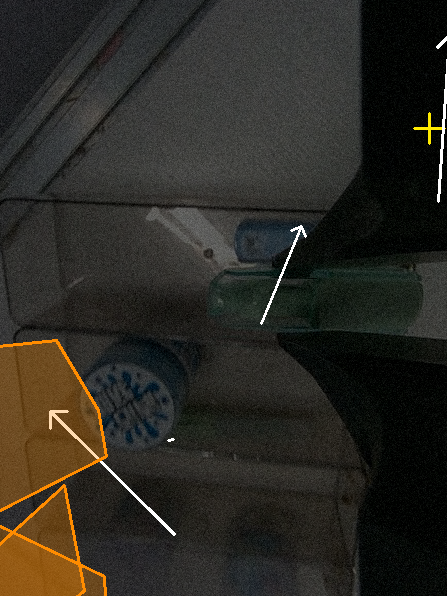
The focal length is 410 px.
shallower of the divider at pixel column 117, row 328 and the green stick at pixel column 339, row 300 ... The green stick
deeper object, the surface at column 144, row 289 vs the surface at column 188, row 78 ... The surface at column 144, row 289
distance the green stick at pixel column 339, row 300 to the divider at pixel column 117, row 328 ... 15.0 cm
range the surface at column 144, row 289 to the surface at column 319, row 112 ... 16.9 cm
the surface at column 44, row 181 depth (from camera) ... 29.1 cm
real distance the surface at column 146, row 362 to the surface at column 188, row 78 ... 18.0 cm
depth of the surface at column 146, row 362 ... 24.3 cm
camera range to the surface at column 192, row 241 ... 28.4 cm
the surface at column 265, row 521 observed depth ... 32.0 cm
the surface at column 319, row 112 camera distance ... 24.9 cm
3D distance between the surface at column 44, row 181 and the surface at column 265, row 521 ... 30.5 cm
